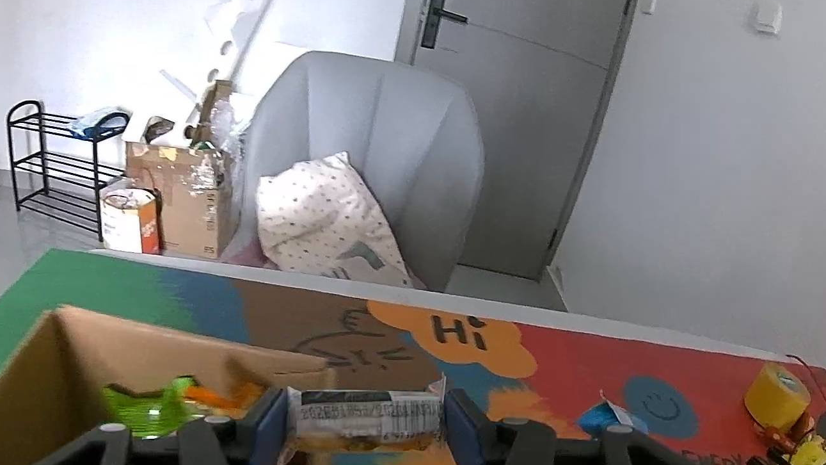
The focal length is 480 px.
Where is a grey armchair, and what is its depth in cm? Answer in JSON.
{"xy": [405, 127], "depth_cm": 94.0}
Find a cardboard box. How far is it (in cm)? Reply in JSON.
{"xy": [43, 399], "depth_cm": 20.5}
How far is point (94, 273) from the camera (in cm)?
41.1
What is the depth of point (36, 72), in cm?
164.8
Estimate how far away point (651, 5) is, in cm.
131.1
